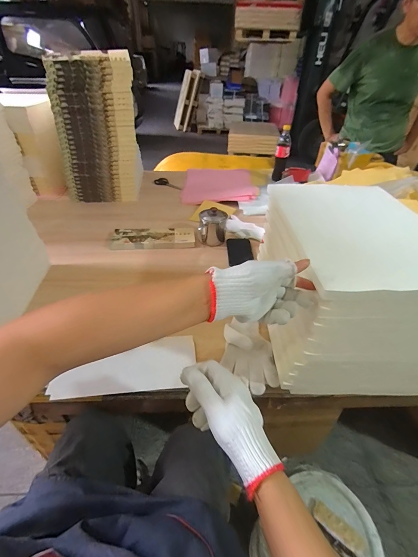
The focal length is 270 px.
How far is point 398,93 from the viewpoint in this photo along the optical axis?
1411mm

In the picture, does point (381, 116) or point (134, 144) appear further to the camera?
point (381, 116)

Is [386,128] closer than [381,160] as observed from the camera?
No

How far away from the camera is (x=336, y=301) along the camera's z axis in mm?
364

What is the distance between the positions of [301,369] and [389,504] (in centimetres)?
107.1

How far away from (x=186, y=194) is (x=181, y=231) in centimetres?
35.0

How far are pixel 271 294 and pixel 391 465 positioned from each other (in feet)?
4.187

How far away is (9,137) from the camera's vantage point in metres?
0.994

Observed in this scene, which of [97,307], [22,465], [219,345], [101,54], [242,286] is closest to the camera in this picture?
[97,307]

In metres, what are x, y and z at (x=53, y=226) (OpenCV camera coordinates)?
(-0.552, -0.183, 0.974)

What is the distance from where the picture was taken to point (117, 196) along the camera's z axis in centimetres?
112.7

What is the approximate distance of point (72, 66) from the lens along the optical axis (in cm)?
87.5

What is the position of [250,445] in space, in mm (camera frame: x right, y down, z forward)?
(44, 177, 290)

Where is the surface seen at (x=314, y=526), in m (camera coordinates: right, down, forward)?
(0.099, 0.232, 0.256)

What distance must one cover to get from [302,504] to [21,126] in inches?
51.96

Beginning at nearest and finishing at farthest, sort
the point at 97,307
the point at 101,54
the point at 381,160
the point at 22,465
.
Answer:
1. the point at 97,307
2. the point at 101,54
3. the point at 22,465
4. the point at 381,160

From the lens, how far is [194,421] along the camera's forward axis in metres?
0.349

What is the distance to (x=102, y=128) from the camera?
97.9 cm

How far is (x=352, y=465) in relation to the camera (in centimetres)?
113.4

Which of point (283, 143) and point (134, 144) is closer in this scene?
point (134, 144)

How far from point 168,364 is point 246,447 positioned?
0.271m

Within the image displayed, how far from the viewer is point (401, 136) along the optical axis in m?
1.522

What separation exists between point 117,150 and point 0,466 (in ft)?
4.374
